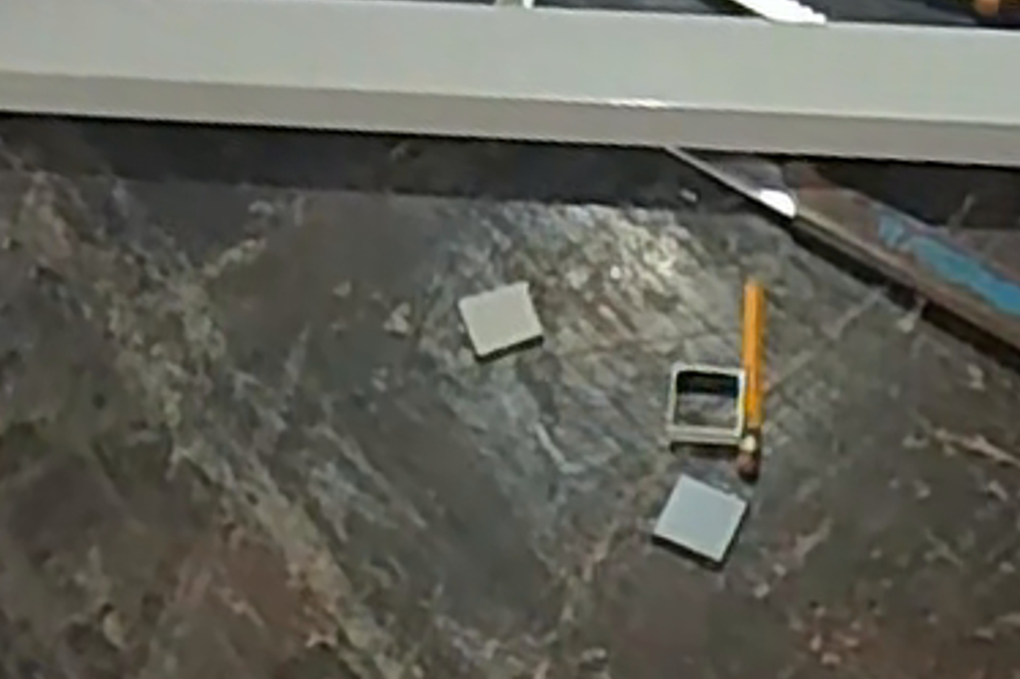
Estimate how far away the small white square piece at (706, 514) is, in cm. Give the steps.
Opposite edges: (664, 502), (737, 538)
Real size parallel to the image plane ≈ 2.8 cm
Size in the image = sqrt((737 - 664)^2 + (538 - 502)^2) = 81 px
Focal length ≈ 1680 px
Depth = focal length * real size / size in the image = 1680 * 2.8 / 81 = 58.1 cm
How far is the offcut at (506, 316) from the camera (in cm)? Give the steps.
Opposite edges: (464, 333), (536, 308)
Real size parallel to the image plane ≈ 2.9 cm
Size in the image = sqrt((536 - 464)^2 + (333 - 308)^2) = 76 px
Depth = focal length * real size / size in the image = 1680 * 2.9 / 76 = 64.1 cm
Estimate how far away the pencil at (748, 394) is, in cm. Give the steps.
Opposite edges: (756, 280), (750, 481)
Real size parallel to the image plane ≈ 7.4 cm
Size in the image = sqrt((756 - 750)^2 + (481 - 280)^2) = 201 px
Depth = focal length * real size / size in the image = 1680 * 7.4 / 201 = 61.9 cm
